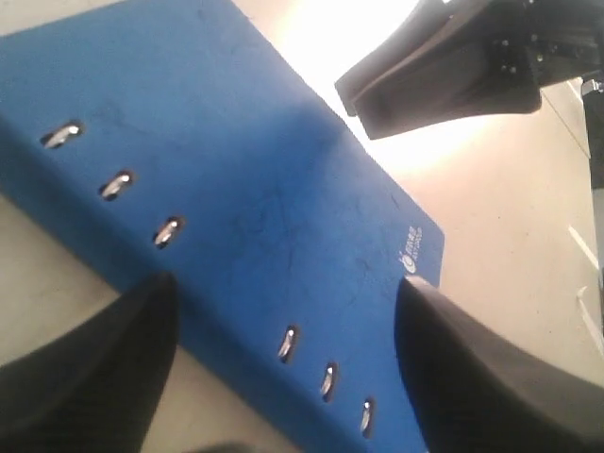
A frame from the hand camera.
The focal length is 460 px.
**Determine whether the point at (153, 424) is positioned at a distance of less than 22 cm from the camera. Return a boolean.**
true

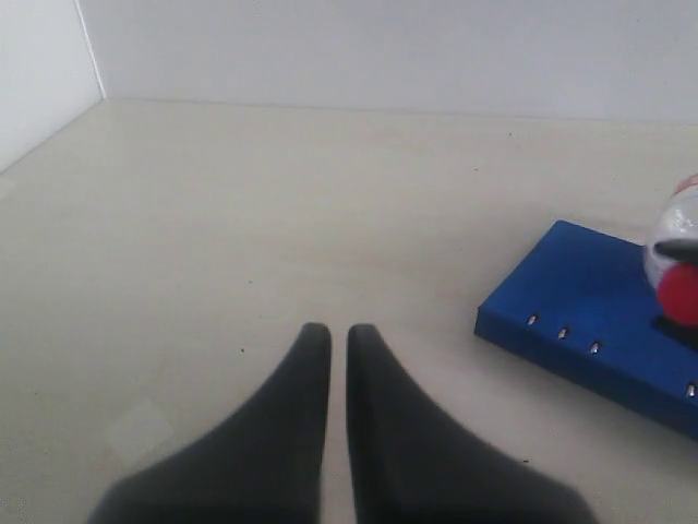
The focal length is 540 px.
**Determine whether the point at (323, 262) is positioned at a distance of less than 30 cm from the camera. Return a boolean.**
false

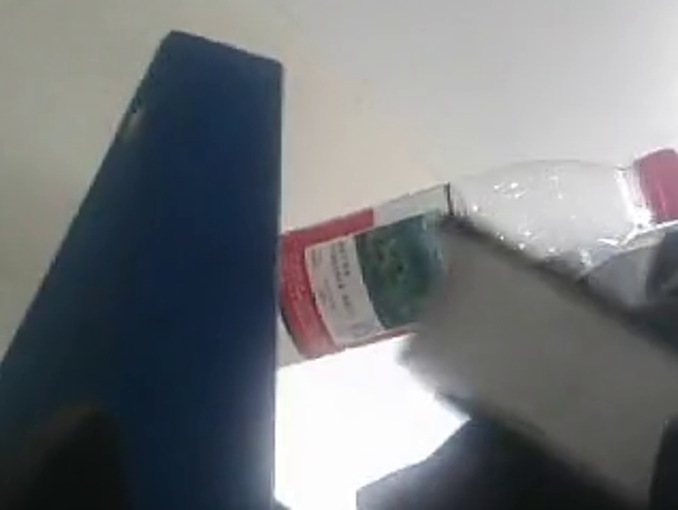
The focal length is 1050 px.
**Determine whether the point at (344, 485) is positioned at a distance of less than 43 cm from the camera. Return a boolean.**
false

